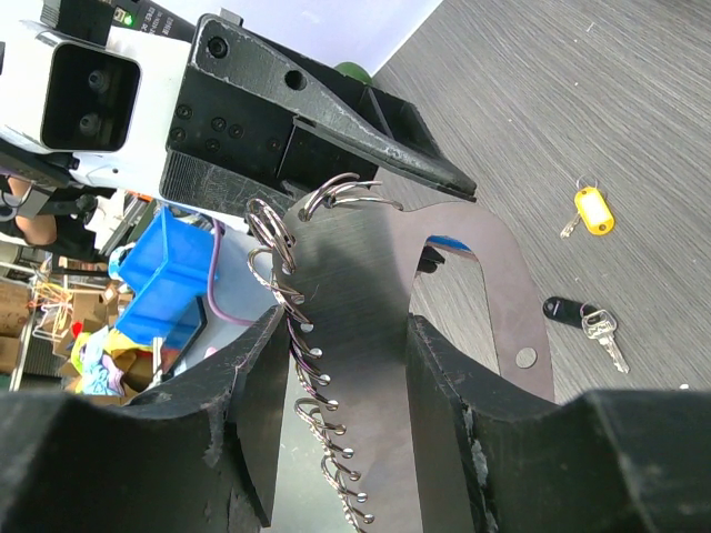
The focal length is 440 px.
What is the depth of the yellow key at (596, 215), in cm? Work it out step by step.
Actual span ≈ 4.6 cm
Edge pixels: (583, 189), (605, 233)
Span in pixels = √((605 − 583)² + (233 − 189)²) = 49 px
Distance = focal length × actual span ÷ span in pixels = 440 × 4.6 ÷ 49 = 41.3 cm
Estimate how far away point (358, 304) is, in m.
0.141
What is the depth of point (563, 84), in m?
0.453
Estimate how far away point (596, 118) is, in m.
0.417
